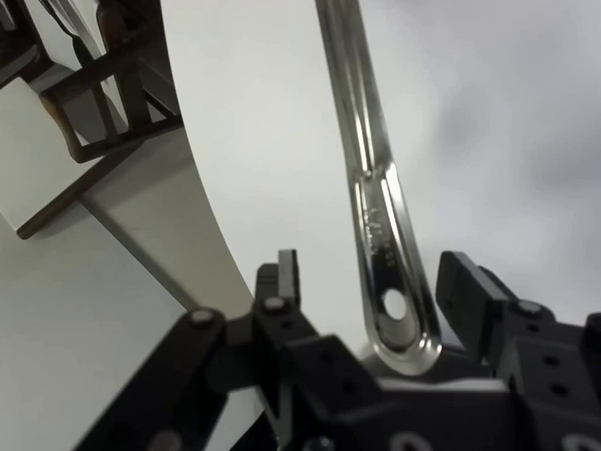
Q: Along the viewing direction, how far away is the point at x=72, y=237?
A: About 1.297 m.
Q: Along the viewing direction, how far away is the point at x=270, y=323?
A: About 0.115 m.
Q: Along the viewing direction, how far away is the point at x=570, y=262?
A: About 0.220 m.
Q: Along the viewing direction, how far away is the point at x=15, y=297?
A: About 1.169 m.
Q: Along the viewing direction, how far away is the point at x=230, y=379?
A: About 0.115 m.
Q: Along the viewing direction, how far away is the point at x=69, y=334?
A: About 1.143 m.
